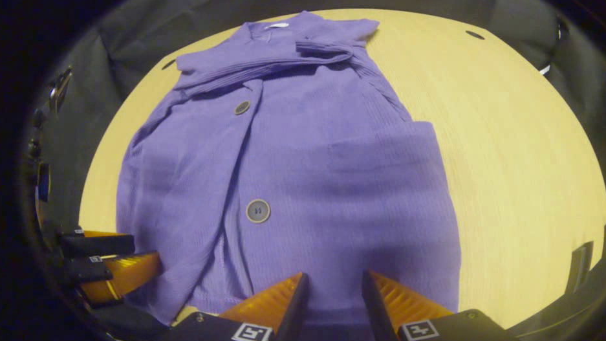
Tell me how far into the scene pixel [220, 130] sits, measured from the camera. (in inches) Just the number. -> 8.1
What distance separates pixel [254, 265] from the camera? (in inches) Just the number. -> 5.5
What distance separates the cardigan located at [307, 160] from the camera? (in inches) Just the number. -> 6.6
How much distance separates the camera from pixel [294, 134]? (in inches) Just the number. -> 7.3
Give the range difference of pixel [365, 58] relative to pixel [233, 244]. (in inches) Just the number. -> 2.4
If I'm looking through this camera, how far away is pixel [378, 330]? (in inches) Just the number. -> 2.8
Find the distance between pixel [309, 99] and the camera. (in inches) Just the number. -> 7.9
